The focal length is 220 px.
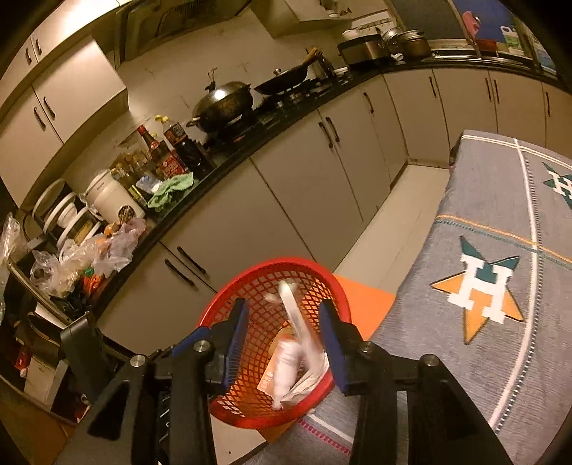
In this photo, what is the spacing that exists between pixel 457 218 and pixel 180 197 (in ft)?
2.219

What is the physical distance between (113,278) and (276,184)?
636 millimetres

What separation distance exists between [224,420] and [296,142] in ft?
2.772

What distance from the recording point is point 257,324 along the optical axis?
0.334 meters

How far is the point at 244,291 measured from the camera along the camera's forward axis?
310mm

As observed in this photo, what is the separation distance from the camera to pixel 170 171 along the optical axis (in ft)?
2.263

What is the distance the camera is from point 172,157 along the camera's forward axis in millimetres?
677

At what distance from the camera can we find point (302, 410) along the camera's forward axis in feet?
0.456

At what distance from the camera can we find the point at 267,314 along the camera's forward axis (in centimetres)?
33.6

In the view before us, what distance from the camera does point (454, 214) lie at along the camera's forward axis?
0.633 ft

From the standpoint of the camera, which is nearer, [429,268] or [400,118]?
[429,268]

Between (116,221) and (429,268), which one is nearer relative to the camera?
(429,268)

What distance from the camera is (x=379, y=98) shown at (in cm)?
100.5

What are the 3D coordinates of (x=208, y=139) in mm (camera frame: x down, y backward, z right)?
(-542, -967, -371)

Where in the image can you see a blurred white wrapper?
[297,322]

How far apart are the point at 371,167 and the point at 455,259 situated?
1.112m

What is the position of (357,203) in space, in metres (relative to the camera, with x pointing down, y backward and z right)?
(-0.234, -1.107, 0.405)

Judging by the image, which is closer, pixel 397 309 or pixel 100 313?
pixel 397 309
